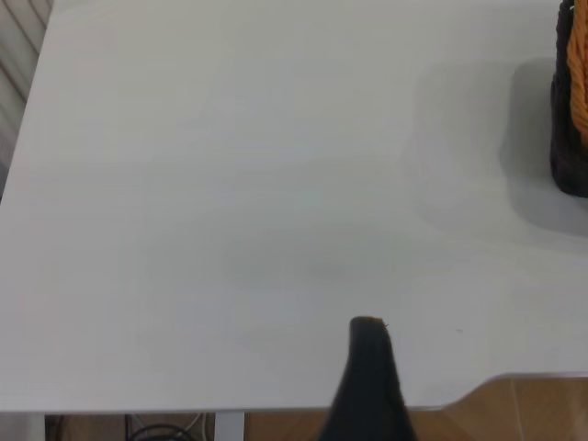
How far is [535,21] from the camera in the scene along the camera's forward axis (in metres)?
0.636

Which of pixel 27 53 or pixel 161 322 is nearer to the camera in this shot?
pixel 161 322

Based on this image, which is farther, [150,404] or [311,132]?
[311,132]

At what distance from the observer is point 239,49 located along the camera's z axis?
2.071ft

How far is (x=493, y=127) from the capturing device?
577mm

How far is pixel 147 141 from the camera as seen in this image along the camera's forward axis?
0.582 meters

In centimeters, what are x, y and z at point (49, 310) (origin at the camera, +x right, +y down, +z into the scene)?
(-22.3, 7.5, 50.5)

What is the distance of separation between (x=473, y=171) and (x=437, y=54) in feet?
0.494

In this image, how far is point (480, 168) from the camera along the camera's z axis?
55.7 centimetres

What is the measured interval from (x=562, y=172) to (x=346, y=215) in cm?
19.5

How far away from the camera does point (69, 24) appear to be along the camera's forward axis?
0.653 meters

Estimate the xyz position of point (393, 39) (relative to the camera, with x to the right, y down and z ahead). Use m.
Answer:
(0.104, -0.210, 0.631)

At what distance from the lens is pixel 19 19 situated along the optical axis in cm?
63.3

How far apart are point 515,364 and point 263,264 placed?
233 mm

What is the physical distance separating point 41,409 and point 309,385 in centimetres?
22.1

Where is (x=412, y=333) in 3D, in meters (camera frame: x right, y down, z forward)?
(0.097, 0.092, 0.487)

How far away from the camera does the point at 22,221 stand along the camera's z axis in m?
0.545

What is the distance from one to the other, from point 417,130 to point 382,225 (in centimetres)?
11.5

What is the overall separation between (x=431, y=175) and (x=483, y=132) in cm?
7.5

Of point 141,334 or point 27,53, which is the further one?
point 27,53

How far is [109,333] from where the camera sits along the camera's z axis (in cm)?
49.5
